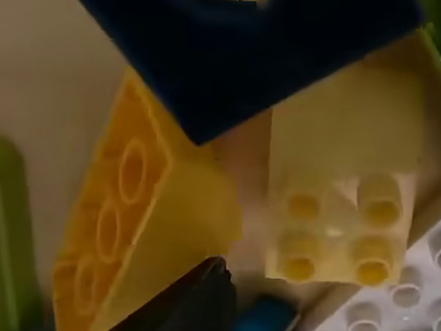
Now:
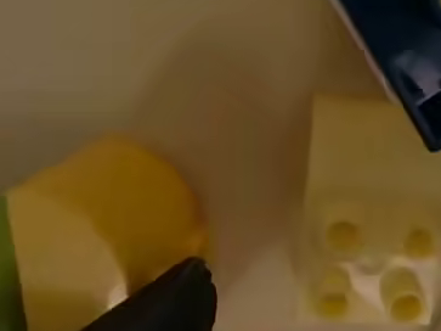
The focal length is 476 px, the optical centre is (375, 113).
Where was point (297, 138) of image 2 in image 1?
hidden
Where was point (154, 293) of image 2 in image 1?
on the gripper
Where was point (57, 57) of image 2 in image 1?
out of view
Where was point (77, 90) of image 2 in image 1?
out of view
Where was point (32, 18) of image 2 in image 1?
out of view
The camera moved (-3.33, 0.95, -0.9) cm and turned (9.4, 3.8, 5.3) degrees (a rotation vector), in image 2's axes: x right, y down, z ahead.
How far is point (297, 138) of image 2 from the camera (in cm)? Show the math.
In image 1: hidden, so can't triangulate
Depth by eye: about 11.6 cm
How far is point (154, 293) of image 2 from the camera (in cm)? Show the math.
In image 1: it moves with the camera, so can't triangulate
Depth by eye: about 7.3 cm
